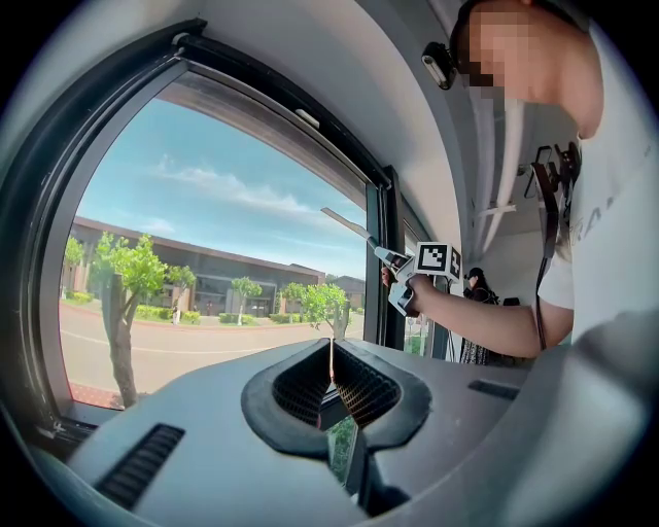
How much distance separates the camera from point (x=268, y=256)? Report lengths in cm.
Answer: Around 34.4 centimetres
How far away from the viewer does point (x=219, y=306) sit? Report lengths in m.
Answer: Around 0.263 metres
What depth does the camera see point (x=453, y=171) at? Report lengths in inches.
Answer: Around 32.7 inches
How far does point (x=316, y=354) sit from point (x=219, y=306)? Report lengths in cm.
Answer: Around 27.3 centimetres
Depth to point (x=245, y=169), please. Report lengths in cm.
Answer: Around 31.0 centimetres
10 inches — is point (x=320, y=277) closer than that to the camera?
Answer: No
